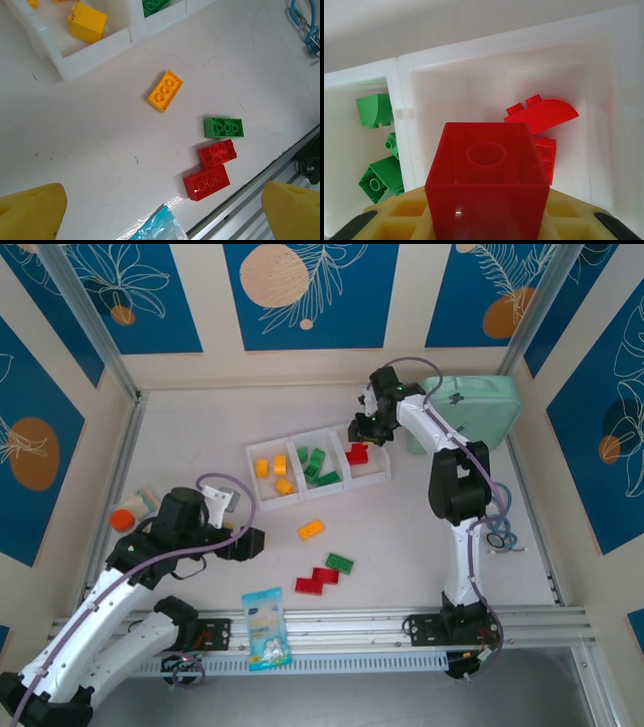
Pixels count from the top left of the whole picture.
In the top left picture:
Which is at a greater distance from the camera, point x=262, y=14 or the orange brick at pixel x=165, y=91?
Point x=262, y=14.
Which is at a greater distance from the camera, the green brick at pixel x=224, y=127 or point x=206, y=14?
Point x=206, y=14.
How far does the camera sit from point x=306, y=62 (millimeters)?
498 mm.
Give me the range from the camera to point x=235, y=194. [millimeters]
326 mm.
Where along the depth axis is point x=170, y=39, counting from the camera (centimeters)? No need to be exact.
34 cm.
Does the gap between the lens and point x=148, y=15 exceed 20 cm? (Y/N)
Y.
